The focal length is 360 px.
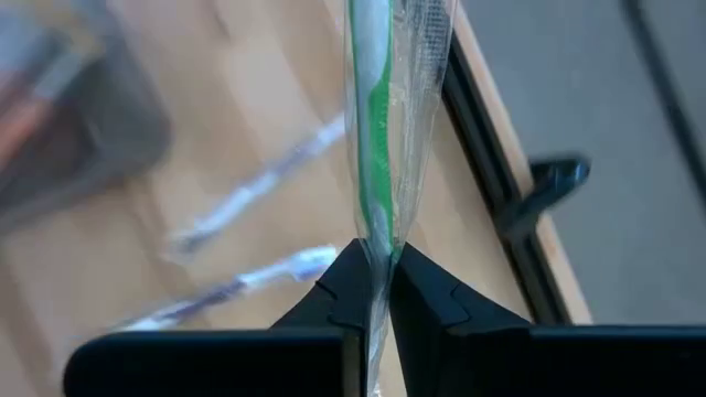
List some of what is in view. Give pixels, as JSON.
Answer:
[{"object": "wrapped green toothbrush", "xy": [382, 121]}]

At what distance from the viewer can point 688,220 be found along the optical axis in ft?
3.852

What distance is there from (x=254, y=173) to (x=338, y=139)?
0.063 m

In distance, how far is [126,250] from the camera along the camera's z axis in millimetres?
242

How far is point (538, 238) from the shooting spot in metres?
0.250

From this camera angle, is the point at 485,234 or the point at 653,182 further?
the point at 653,182

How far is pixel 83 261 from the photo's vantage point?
0.785ft

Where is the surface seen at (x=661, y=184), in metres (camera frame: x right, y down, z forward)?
(1.016, -0.033, 1.165)

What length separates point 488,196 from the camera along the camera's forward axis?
262 mm

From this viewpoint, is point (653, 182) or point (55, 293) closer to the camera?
point (55, 293)

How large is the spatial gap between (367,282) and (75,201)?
249mm

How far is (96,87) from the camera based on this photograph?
23.9 cm

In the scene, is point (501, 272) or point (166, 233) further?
point (501, 272)

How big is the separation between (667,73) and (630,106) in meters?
0.178

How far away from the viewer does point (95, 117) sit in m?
0.240

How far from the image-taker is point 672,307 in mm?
1153

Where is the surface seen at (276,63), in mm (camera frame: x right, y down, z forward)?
(-53, -93, 255)

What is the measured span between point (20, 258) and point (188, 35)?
7.33 inches
